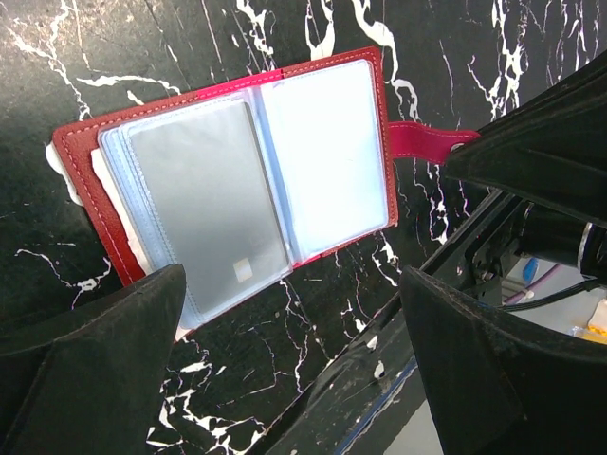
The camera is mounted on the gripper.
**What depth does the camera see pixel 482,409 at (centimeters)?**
Estimated at 8.5cm.

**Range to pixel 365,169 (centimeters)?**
About 21.2cm.

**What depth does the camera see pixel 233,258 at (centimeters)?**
It's roughly 18.0cm from the lens.

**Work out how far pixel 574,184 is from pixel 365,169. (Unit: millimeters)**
Close to 99mm.

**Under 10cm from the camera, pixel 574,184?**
no

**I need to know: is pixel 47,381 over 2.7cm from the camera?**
yes

